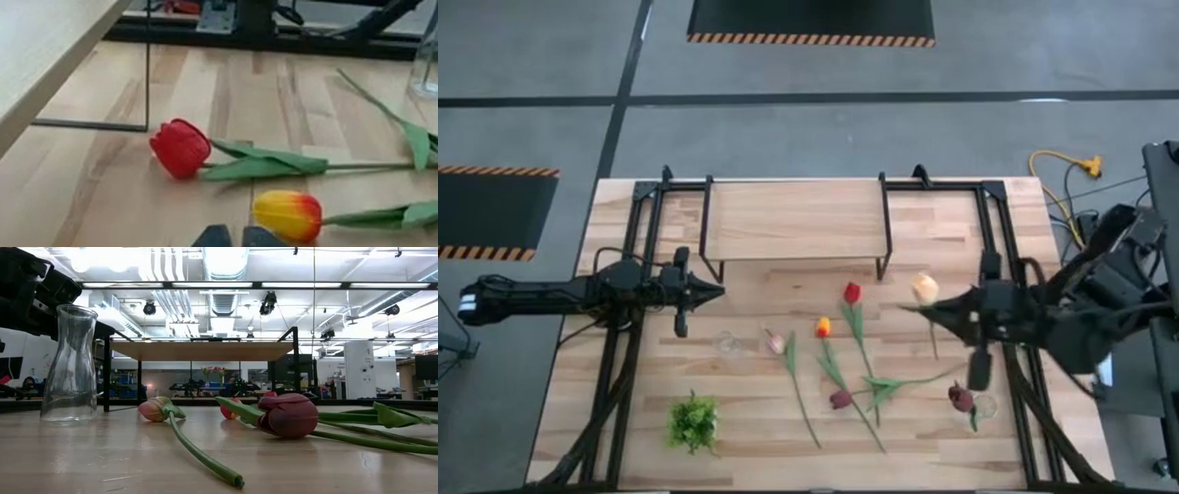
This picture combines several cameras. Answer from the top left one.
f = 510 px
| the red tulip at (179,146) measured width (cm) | 4.6 |
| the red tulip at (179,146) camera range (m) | 0.404 |
